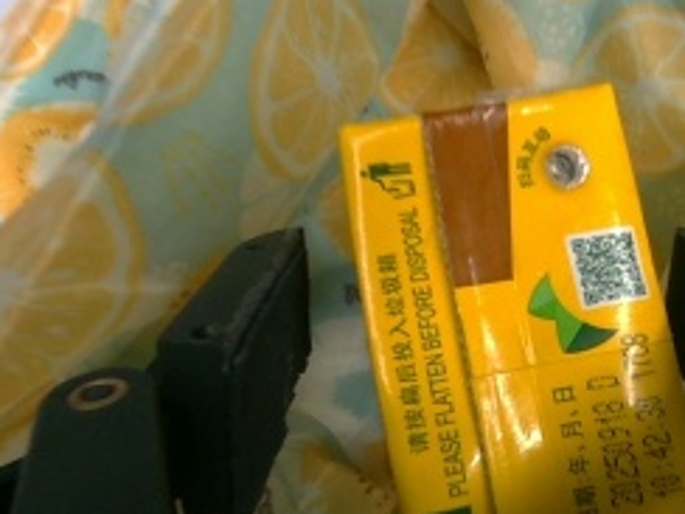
What's the depth of the crumpled lemon-print cloth bag at 262,51 in this frame? Spell it out. -> five inches
What's the depth of the yellow drink carton at 515,318 in this frame? Spell it out. -> three inches
What's the depth of pixel 548,85 in this frame? Spell it out. -> six inches
